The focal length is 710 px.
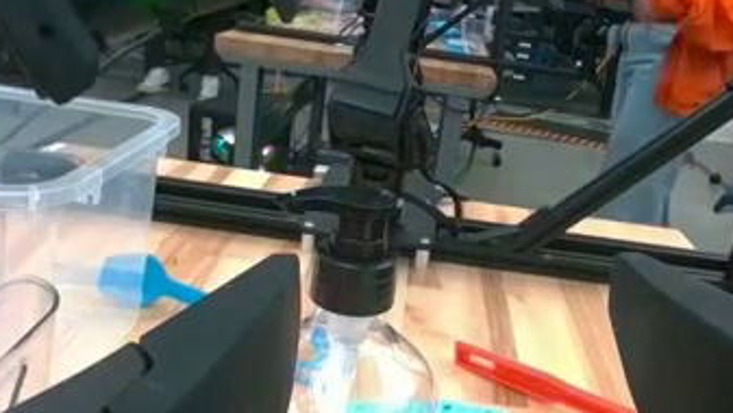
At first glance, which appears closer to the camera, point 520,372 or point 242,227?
point 520,372

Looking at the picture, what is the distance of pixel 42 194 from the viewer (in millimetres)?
320

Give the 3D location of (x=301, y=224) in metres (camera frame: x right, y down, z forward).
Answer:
(-0.059, 0.016, 0.647)

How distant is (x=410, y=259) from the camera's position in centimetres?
65.1

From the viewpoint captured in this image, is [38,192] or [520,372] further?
[520,372]

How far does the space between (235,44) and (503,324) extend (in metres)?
1.435

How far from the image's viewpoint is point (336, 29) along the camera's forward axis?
1.937 metres

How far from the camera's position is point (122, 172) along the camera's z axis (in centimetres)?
39.2

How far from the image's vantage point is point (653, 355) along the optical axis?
9.1cm

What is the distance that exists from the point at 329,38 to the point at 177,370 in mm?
1824

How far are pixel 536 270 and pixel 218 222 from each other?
30.0 centimetres

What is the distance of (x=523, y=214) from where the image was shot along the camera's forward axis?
0.756 m

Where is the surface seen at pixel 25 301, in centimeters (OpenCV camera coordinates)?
(-16.0, 4.4, 33.9)

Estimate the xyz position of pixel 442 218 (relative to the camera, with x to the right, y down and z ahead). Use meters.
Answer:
(0.072, 0.011, 0.665)

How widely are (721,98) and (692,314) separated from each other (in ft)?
1.940

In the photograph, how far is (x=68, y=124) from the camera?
0.459 metres

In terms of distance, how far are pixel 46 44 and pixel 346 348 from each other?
203 millimetres

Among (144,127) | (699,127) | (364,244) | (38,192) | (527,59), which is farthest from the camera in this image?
(527,59)

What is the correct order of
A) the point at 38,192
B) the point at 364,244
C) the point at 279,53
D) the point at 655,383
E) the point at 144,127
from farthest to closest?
1. the point at 279,53
2. the point at 144,127
3. the point at 38,192
4. the point at 364,244
5. the point at 655,383

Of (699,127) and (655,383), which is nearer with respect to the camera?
(655,383)

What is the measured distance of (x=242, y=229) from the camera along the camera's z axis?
66.9cm

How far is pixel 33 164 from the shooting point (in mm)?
469

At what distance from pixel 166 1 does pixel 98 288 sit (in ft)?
0.557
